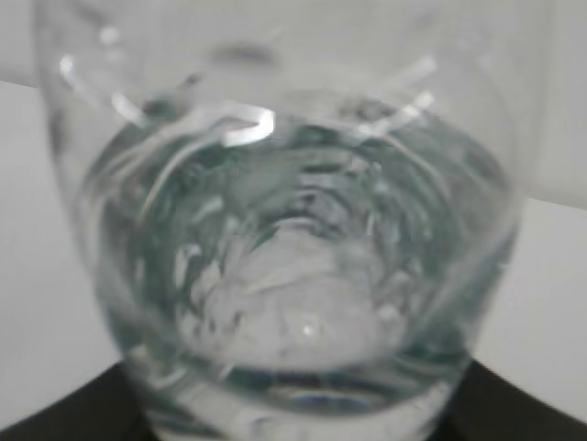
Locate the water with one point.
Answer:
(293,276)

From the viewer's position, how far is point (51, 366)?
0.887 ft

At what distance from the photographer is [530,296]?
31.4cm

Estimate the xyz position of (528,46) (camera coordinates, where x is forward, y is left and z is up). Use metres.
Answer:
(0.354, -0.182, 0.123)

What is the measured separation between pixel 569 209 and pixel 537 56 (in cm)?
13.7

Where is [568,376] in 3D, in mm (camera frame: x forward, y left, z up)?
(261, -157, -99)

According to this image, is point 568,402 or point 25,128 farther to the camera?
point 25,128

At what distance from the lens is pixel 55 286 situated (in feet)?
1.07

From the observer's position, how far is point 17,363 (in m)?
0.27

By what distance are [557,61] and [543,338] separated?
0.700 feet

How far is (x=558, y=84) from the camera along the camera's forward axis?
0.36 meters

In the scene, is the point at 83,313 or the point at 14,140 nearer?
the point at 83,313

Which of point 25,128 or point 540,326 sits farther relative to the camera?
point 25,128

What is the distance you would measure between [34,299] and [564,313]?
36.0 centimetres

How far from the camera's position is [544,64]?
359 millimetres

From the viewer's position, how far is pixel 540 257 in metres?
0.35

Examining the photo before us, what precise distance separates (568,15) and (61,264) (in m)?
0.42

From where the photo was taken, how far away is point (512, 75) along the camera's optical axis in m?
0.37
